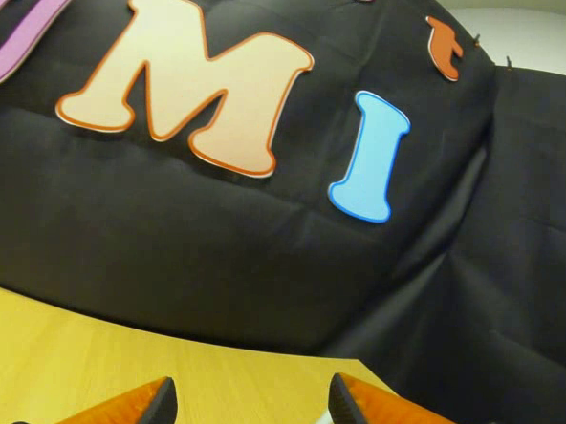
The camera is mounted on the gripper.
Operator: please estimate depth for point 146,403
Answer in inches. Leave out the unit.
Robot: 3.7
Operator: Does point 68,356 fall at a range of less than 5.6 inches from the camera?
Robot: nope
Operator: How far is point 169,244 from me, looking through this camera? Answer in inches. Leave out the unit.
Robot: 18.0
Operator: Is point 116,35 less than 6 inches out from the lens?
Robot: nope
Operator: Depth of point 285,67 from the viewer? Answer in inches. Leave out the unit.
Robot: 19.6
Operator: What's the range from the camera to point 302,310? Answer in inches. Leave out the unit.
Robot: 22.7
